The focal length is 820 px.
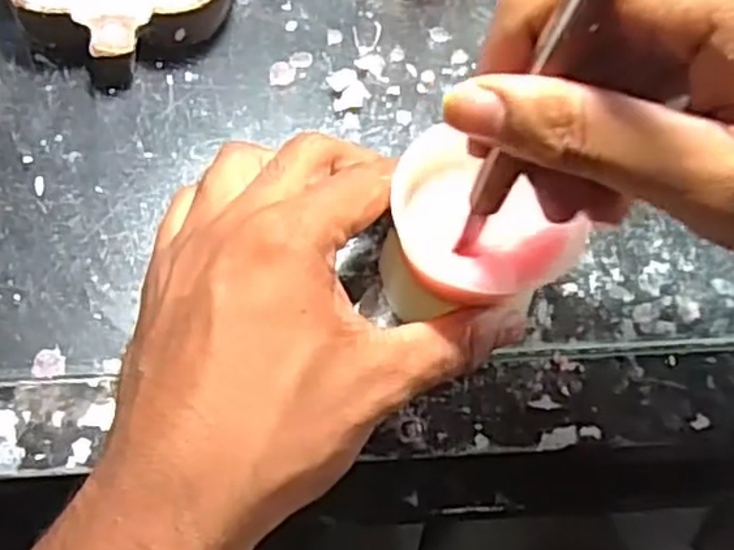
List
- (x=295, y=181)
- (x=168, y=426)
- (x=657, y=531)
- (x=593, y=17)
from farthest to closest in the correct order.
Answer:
(x=657, y=531), (x=295, y=181), (x=168, y=426), (x=593, y=17)

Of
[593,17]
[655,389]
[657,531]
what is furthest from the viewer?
[657,531]

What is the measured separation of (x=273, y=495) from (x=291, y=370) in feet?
0.113

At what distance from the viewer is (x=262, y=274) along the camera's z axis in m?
0.235

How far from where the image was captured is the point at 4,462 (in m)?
0.265

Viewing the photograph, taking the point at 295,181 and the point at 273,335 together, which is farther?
the point at 295,181

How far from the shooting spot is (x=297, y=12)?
35.6cm

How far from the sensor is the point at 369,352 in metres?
0.248

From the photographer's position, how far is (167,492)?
222 millimetres

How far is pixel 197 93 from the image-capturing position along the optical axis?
13.04 inches

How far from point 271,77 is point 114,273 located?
0.108 meters

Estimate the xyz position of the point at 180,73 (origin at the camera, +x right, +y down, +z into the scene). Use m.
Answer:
(-0.079, -0.086, 0.334)

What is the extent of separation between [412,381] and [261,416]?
0.167ft

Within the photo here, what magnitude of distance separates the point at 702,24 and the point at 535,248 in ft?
0.332

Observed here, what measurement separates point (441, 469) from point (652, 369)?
5.42 inches

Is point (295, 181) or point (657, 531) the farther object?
point (657, 531)

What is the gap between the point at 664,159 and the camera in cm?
18.7

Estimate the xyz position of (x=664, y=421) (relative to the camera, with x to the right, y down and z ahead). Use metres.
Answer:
(0.100, 0.049, 0.299)

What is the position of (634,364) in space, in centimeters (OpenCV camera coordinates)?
(9.3, 3.1, 30.7)

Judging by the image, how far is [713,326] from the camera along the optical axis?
1.036ft

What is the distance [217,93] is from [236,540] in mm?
183

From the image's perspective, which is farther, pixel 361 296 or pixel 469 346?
pixel 361 296

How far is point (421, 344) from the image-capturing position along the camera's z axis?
259mm
